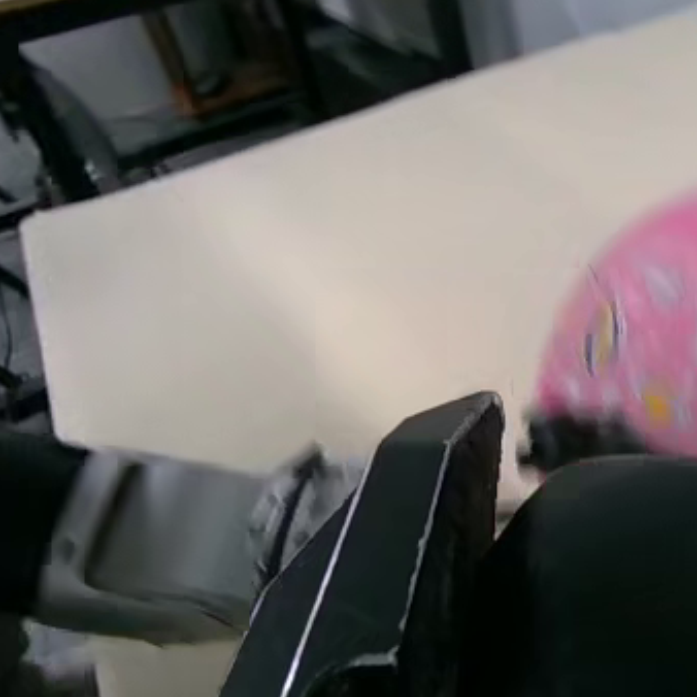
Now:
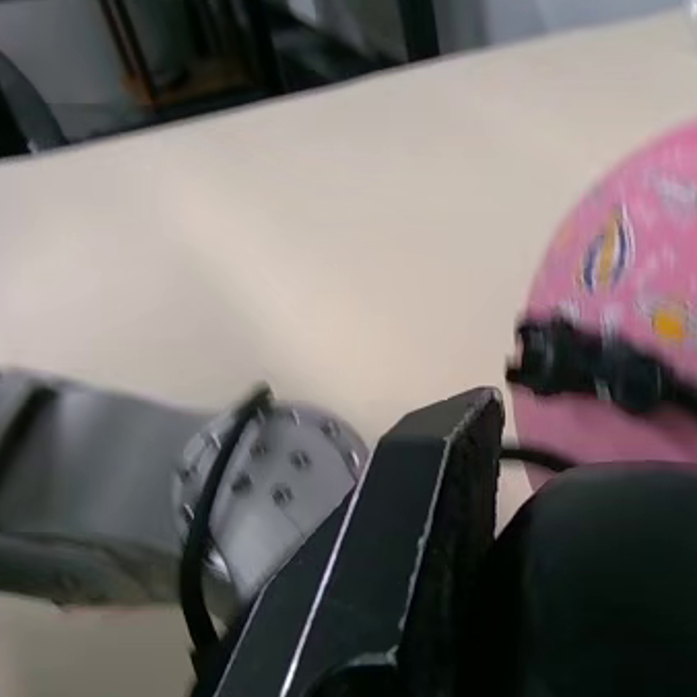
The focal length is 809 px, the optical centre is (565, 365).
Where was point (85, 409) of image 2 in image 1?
[168, 480]
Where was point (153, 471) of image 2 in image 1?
[229, 531]
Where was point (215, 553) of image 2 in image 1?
hidden
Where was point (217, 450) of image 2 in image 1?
[282, 511]
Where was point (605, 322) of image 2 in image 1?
[603, 403]
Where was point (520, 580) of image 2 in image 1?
on the gripper
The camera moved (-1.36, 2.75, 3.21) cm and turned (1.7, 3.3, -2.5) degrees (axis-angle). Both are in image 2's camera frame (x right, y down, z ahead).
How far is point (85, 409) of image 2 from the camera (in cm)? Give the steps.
Same point in image 1: (168, 480)
Lens distortion: small
With the camera's turn undone = (168, 480) rotated by (-1.7, -3.3, 2.5) degrees = (101, 489)
Disparity in y = 489 - 409 = 80 px
Pixels from centre = 489 - 365 = 124 px
Depth = (focal length * move down - pixels from centre * move ahead) / disparity = (809 * 2.75 - 124 * 3.21) / 80 = (2224.75 - 398.04) / 80 = 1826.71 / 80 = 22.8 cm
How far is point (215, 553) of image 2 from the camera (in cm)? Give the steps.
Same point in image 1: hidden, so can't triangulate
Depth by eye ≈ 22.5 cm
